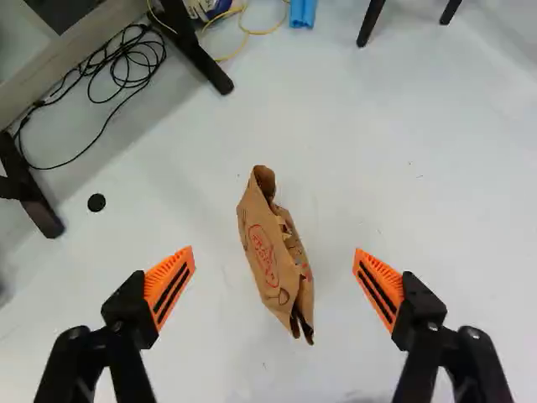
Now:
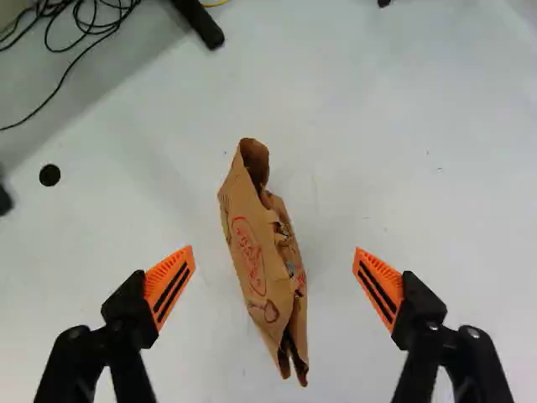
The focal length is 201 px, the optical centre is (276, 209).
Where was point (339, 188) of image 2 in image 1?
[336, 199]
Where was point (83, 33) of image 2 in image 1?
[120, 87]
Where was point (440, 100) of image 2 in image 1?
[417, 119]
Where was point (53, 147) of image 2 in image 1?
[99, 180]
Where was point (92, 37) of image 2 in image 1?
[127, 90]
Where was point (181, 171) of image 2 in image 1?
[203, 193]
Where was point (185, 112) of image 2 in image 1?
[205, 145]
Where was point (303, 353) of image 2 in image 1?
[308, 320]
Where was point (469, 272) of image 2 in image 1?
[460, 266]
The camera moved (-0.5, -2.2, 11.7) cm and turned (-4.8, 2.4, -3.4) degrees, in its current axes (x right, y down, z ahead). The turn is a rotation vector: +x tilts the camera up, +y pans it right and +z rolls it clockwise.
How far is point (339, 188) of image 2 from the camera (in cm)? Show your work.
In image 1: (336, 199)
Lens distortion: small
Corrected for the turn = (336, 199) rotated by (4.8, -2.4, 3.4) degrees = (328, 186)
Shift in x = 328 - 339 = -11 px
Pixels from centre = 328 - 276 = 52 px
Depth = (focal length * move right - pixels from centre * move ahead) / shift = (201 * (-0.5) - 52 * 11.7) / (-11) = (-100.5 - 608.4) / (-11) = -708.9 / (-11) = 64.4 cm
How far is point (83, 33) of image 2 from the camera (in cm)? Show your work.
In image 1: (120, 87)
Lens distortion: too large to triangulate
Depth ≈ 67.4 cm
